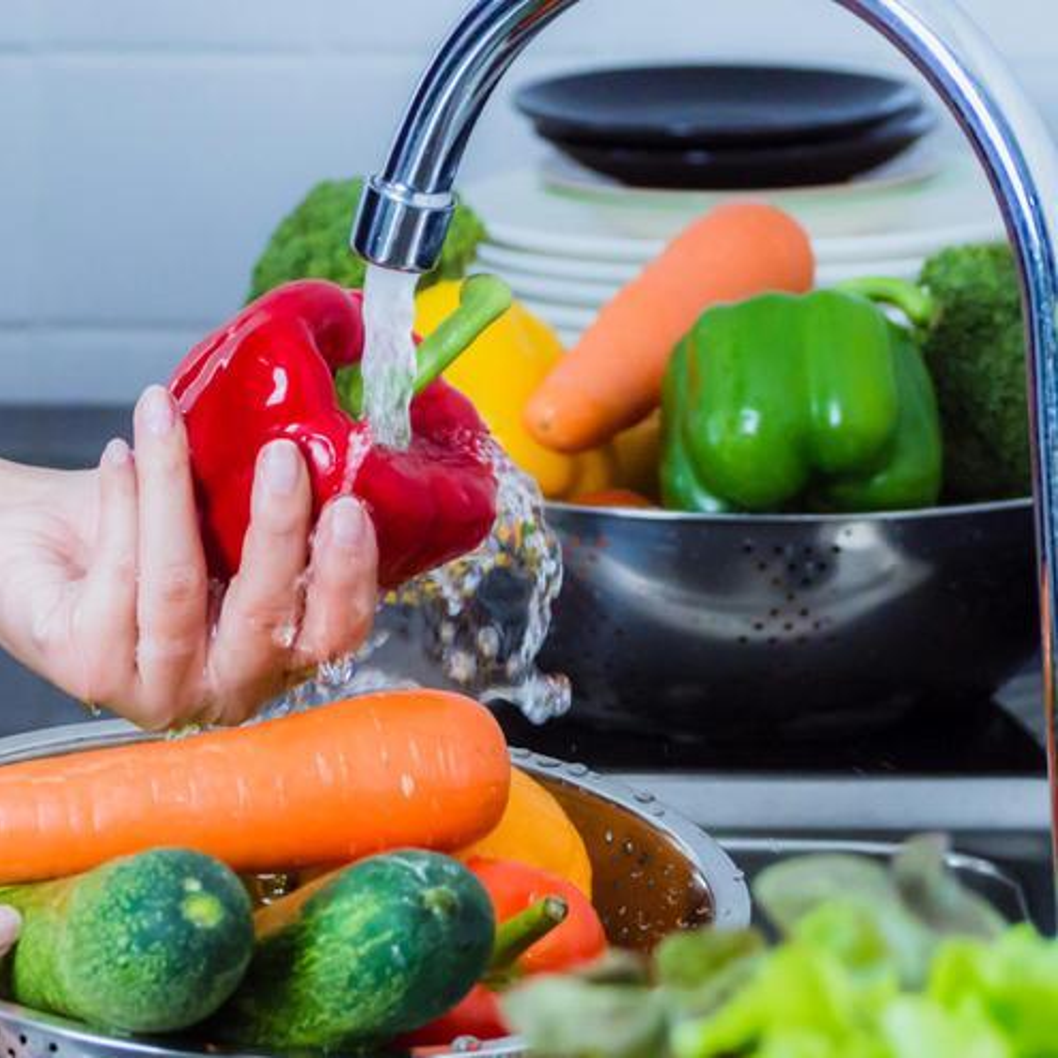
Is the orange carrot at (x=178, y=800) less than 0.46 m from the camera?
nope
How far does the camera sit from the white plate at (x=657, y=219)?
1.71 m
Tell me how far into the scene the black plate at (x=712, y=105) sits, measured from the camera.
1.77 m
Looking at this photo, is the red bell pepper at (x=328, y=430) farther from the camera than the strainer with holes at (x=789, y=616)?
nope
